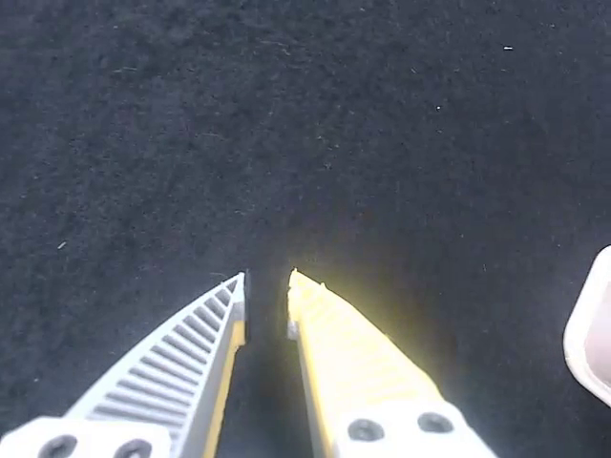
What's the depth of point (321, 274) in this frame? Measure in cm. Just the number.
16.9
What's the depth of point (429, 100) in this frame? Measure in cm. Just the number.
20.0
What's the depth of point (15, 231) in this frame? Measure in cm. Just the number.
14.6
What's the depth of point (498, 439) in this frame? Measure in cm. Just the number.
17.5
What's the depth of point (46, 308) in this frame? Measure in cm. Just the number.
14.3
